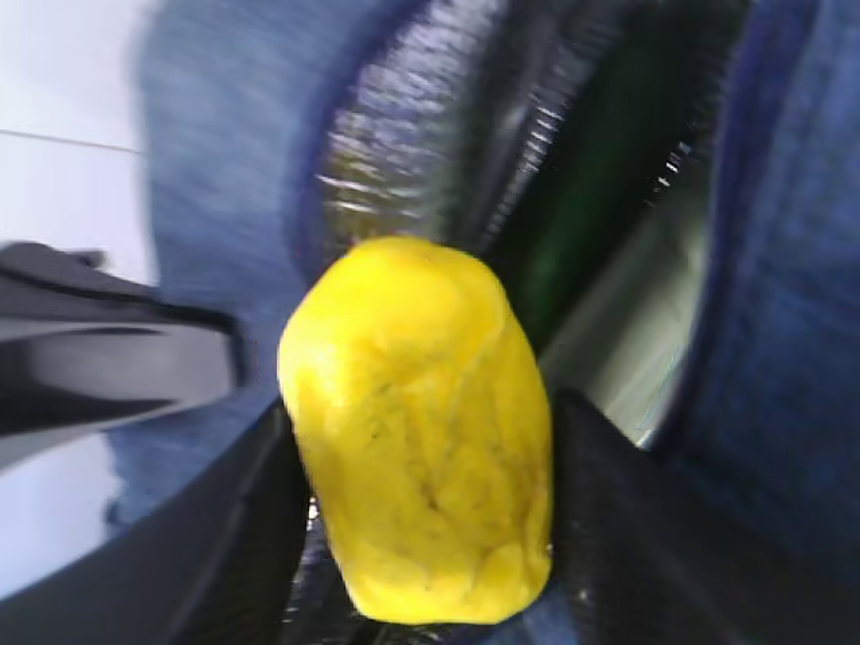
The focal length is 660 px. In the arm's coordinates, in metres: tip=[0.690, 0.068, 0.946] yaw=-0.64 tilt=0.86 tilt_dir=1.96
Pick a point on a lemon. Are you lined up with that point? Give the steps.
Lemon: pixel (419, 430)
Where the gripper would land if lowered straight down: (426, 436)
Gap right in the image ≈ 0.015 m
Gap up in the image ≈ 0.006 m
Image right, in the arm's axes = (cos(yaw), sin(yaw)) = (cos(-0.64), sin(-0.64)) = (0.802, -0.597)
Image up, in the arm's axes = (-sin(yaw), cos(yaw)) = (0.597, 0.802)
Move = gap right × image right + gap up × image up = 0.015 × (0.802, -0.597) + 0.006 × (0.597, 0.802) = (0.016, -0.004) m
New position = tip + move = (0.690, 0.068) + (0.016, -0.004) = (0.706, 0.064) m
Distance to move = √(0.016² + (-0.004)²) = 0.016 m
Lined up (within 0.02 m)? 0.016 < 0.02, so yes
